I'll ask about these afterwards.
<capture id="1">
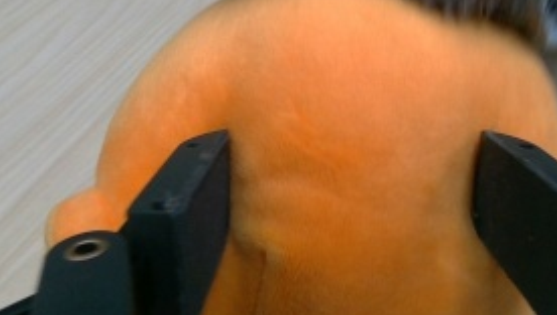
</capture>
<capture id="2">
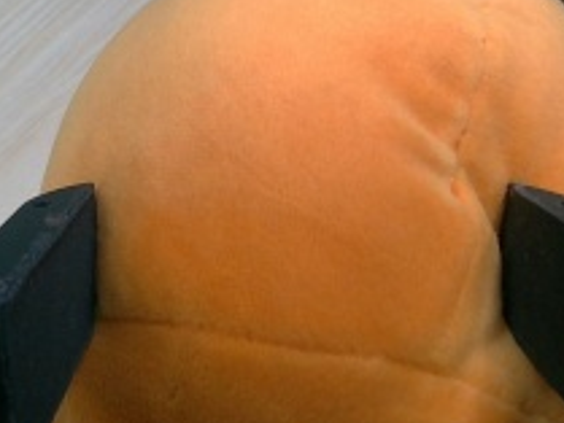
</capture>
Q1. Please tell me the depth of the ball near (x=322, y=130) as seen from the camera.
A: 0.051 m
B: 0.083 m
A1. B

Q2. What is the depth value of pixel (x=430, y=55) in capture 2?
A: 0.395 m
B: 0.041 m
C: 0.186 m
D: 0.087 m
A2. D

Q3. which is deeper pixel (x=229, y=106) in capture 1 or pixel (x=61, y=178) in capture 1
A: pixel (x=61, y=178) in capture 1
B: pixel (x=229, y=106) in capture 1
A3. A

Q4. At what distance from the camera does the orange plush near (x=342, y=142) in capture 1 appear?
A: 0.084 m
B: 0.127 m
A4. A

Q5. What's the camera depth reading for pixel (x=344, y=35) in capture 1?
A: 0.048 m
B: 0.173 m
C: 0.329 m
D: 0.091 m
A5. D

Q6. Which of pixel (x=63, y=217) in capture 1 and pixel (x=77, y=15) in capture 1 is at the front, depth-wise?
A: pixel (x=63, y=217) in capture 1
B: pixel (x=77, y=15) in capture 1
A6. A

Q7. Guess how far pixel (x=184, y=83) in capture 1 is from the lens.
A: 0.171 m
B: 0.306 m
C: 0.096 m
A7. C

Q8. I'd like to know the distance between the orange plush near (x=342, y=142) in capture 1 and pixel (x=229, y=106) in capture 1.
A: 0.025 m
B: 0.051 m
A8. A

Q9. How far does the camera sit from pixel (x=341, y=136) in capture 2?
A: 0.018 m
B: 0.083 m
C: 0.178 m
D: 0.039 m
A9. B

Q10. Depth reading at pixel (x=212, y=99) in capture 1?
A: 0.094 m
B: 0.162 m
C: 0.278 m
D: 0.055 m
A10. A

